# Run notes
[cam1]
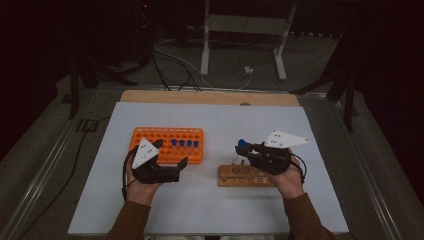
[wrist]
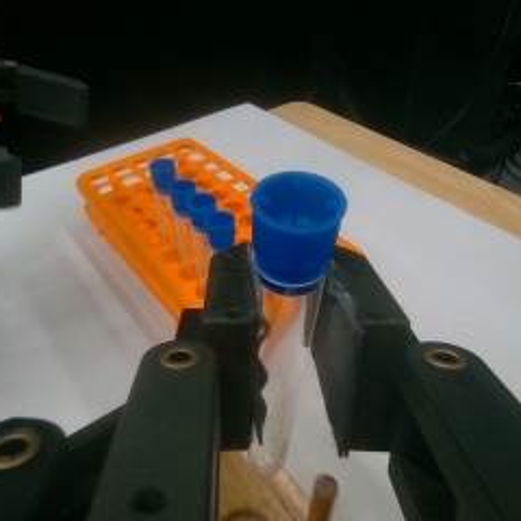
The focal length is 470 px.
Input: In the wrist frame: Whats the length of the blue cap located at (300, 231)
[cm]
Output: 2.1 cm
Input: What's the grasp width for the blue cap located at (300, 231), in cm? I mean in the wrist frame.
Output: 1.3 cm
